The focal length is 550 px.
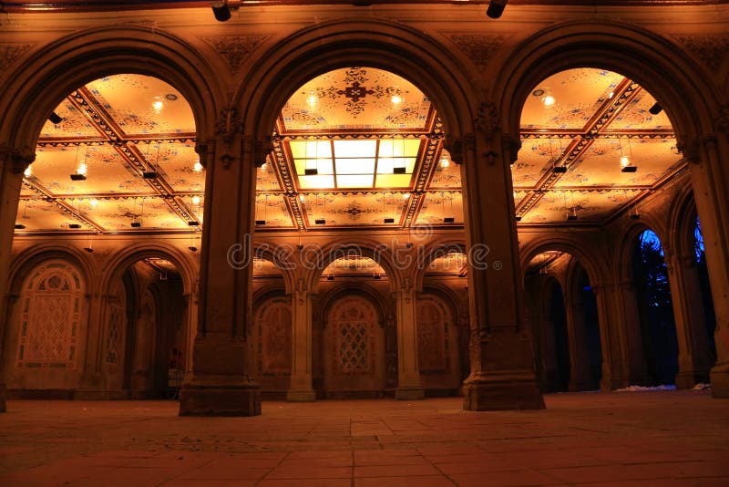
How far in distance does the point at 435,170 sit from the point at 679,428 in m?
10.7

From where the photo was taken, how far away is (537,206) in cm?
1717

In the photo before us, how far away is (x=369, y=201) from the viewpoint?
53.0 ft

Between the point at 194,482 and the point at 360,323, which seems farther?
the point at 360,323

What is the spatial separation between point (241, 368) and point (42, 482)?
537 centimetres

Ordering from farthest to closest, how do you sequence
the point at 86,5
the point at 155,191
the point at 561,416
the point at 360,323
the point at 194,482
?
the point at 360,323 > the point at 155,191 > the point at 86,5 > the point at 561,416 > the point at 194,482

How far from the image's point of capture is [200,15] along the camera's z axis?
896 cm

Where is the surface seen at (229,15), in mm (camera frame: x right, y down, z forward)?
(-2101, -3544, 8531)

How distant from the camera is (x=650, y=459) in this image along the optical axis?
2475mm

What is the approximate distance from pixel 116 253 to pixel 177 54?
12002 millimetres

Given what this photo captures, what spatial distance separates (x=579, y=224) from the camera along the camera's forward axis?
742 inches

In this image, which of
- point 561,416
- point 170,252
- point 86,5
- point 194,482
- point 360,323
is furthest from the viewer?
point 360,323

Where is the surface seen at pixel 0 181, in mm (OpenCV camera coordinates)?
(-5517, -932, 8328)

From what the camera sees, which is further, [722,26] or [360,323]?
[360,323]

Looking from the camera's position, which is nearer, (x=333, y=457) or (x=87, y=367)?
(x=333, y=457)

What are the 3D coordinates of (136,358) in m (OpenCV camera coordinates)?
(-9.13, 4.61, 21.97)

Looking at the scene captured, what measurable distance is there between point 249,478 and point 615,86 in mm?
10638

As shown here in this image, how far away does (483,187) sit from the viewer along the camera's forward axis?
26.6ft

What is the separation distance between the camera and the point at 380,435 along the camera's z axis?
405 cm

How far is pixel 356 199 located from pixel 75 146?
24.0 feet

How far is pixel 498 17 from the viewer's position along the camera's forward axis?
29.2ft

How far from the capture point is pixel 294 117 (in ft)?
37.3

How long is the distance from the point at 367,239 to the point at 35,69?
11.4 meters
